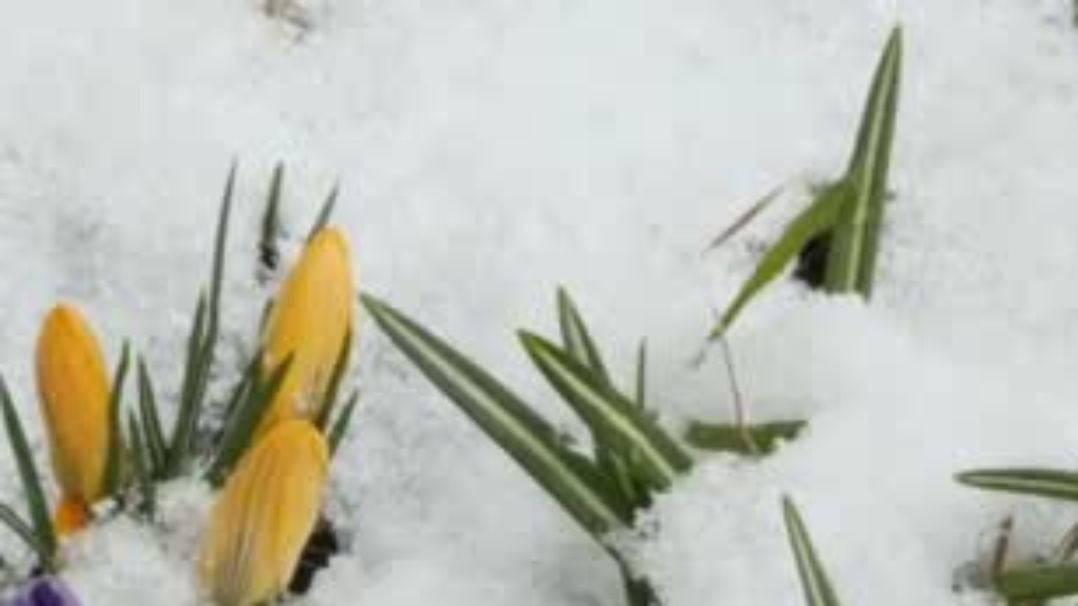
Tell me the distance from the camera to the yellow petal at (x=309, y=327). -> 451 mm
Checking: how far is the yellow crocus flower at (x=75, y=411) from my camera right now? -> 439 mm
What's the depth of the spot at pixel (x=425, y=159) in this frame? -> 523 mm
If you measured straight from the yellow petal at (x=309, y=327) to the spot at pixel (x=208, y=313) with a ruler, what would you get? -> 48 mm
